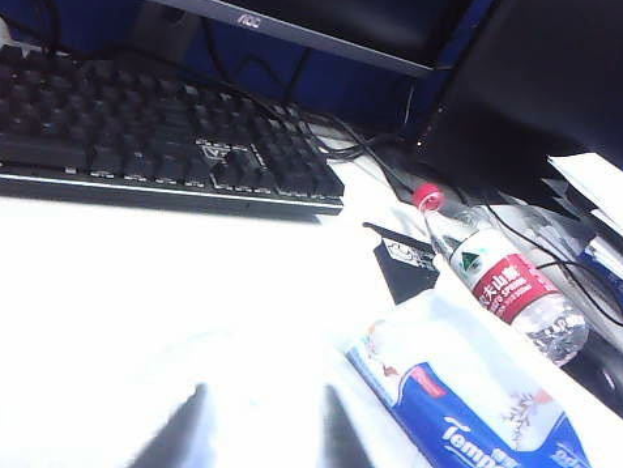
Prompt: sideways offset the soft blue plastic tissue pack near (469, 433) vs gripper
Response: Right: 9.0 cm

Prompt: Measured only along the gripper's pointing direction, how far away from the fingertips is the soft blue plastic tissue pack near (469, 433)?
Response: 15.5 cm

